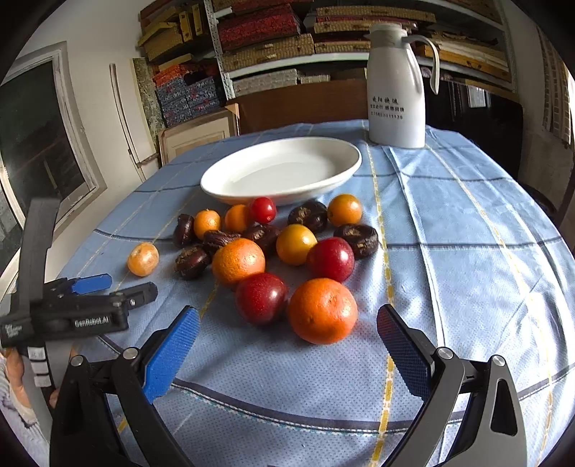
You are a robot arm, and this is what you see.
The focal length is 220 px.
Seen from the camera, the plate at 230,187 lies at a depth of 35.5 centimetres.
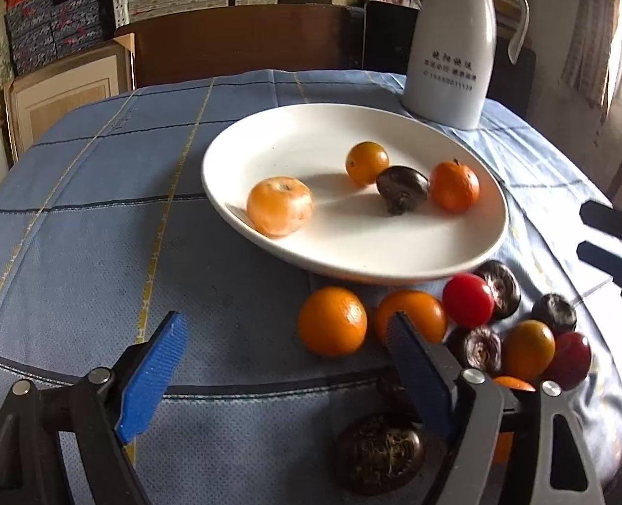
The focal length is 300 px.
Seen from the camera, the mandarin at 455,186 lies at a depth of 21.9 centimetres.
